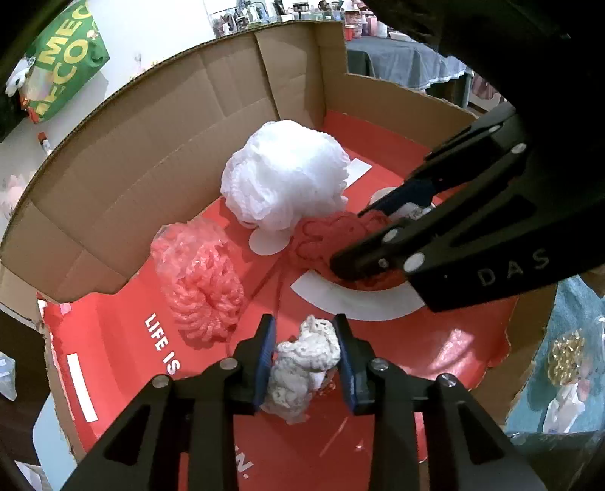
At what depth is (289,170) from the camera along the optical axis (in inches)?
4.82

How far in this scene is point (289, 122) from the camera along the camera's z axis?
14.0 centimetres

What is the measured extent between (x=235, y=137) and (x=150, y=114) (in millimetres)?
81

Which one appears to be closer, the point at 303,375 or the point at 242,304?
the point at 303,375

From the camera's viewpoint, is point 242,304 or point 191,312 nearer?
point 191,312

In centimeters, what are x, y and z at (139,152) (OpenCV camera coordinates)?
(-12.0, -8.1, 12.5)

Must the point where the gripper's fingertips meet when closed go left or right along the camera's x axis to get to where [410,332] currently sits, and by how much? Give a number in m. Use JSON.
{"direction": "right", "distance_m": 0.065}

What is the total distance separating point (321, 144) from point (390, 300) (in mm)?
110

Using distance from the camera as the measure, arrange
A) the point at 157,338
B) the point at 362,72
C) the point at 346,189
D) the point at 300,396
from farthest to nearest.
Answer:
the point at 362,72, the point at 346,189, the point at 157,338, the point at 300,396

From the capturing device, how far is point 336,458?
0.307 ft

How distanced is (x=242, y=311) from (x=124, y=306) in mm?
126

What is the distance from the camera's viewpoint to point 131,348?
0.468 feet

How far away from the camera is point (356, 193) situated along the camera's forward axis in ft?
0.61

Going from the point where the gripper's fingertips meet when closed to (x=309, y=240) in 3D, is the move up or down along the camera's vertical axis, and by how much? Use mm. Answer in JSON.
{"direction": "up", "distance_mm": 48}

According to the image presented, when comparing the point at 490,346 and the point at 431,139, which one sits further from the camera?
the point at 431,139

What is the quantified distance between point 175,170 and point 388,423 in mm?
205

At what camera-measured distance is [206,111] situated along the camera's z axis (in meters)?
0.14

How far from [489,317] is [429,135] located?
0.15 meters

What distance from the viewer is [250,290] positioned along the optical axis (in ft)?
0.50

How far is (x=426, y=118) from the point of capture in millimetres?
145

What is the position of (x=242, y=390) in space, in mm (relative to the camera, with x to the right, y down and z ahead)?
(-21, 44, 68)

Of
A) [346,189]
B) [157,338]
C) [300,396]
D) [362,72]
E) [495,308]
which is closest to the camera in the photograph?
[300,396]

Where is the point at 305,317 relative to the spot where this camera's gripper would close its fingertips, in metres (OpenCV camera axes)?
(0.002, -0.001, 0.008)

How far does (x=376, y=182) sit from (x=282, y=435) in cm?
20.6

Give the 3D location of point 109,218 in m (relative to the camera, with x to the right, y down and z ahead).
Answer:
(-0.154, -0.035, 0.134)

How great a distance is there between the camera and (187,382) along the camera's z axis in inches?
2.67

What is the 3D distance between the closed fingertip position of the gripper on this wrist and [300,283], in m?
0.03
